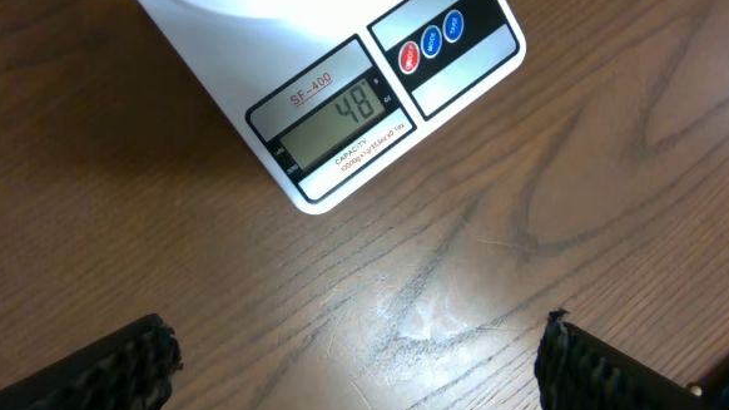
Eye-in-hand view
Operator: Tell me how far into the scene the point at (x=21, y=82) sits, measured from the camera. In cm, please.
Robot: About 19.0 centimetres from the camera.
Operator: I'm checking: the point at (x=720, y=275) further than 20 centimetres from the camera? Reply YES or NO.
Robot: YES
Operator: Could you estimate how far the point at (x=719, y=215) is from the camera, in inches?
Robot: 10.5 inches from the camera.
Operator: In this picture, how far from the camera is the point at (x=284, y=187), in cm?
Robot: The point at (x=284, y=187) sits about 19.8 centimetres away.
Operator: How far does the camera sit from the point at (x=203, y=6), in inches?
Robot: About 7.0 inches.
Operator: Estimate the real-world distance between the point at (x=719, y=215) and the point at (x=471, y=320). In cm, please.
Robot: approx 18.3 centimetres
